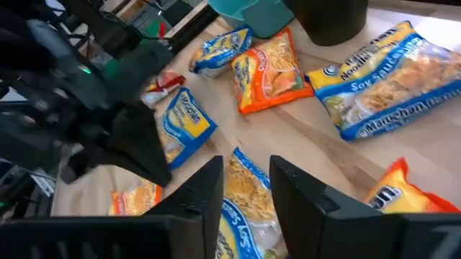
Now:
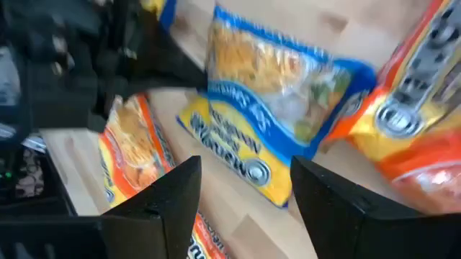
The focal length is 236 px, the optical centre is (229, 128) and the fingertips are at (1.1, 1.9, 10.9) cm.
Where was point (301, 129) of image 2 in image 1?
[268, 256]
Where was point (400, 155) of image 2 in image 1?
out of view
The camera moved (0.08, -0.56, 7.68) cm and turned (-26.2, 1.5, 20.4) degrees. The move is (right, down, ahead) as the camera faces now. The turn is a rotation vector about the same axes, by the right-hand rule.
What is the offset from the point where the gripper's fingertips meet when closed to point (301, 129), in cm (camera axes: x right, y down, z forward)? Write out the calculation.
Same point in image 1: (268, 256)
Lens distortion: small, but the point shifts too little to triangulate reliably
Depth ≈ 15.9 cm
Right of the camera = (x - centre x) × depth / focal length = (301 - 229) × 15.9 / 236 = 4.9 cm
Down from the camera = (y - centre y) × depth / focal length = (129 - 128) × 15.9 / 236 = 0.1 cm
Offset = (right, down, depth) - fingertips = (4.9, 0.1, 15.9) - (1.1, 1.9, 10.9) = (3.8, -1.8, 5.0) cm
Is that point where the fingertips would close? no
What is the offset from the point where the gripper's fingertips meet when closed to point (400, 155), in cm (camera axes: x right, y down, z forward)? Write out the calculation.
Same point in image 1: out of view, so can't triangulate
Depth ≈ 12.8 cm
Right of the camera ≈ 9.5 cm
Down from the camera ≈ 1.5 cm
Offset = (right, down, depth) - fingertips = (9.5, 1.5, 12.8) - (1.1, 1.9, 10.9) = (8.4, -0.4, 1.9) cm
Is that point where the fingertips would close? no
